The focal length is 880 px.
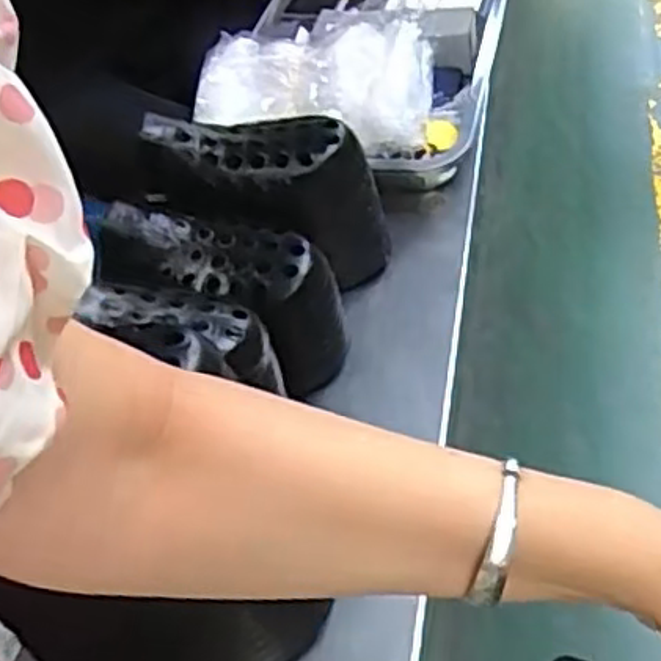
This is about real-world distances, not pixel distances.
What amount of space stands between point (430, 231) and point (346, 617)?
1.117 ft

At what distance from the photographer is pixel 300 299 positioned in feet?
1.93

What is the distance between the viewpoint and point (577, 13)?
3.051 ft

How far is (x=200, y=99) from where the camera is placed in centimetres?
76.6

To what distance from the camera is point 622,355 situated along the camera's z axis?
0.62 meters

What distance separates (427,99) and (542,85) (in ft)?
0.49

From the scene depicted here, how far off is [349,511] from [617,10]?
2.471ft

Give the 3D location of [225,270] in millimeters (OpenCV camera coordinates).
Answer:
(-66, -41, 587)

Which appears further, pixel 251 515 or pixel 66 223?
pixel 251 515

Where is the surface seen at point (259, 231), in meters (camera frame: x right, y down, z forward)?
(-0.045, -0.067, 0.595)

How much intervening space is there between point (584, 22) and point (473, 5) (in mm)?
145

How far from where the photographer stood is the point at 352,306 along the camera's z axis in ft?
2.28

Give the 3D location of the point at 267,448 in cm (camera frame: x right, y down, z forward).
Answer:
(-2.1, 4.1, 33.7)

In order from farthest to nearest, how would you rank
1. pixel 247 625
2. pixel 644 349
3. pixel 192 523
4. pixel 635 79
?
pixel 635 79, pixel 644 349, pixel 247 625, pixel 192 523

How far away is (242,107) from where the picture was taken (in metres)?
0.76

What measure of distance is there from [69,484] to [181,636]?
0.24 meters

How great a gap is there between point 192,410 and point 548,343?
1.223ft

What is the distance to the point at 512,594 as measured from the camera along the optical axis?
353mm

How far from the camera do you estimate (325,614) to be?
520mm

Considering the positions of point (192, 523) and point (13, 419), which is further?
point (192, 523)

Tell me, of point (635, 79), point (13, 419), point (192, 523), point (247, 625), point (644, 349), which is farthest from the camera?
point (635, 79)

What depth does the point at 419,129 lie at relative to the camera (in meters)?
0.72

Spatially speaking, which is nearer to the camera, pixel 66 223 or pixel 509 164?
pixel 66 223
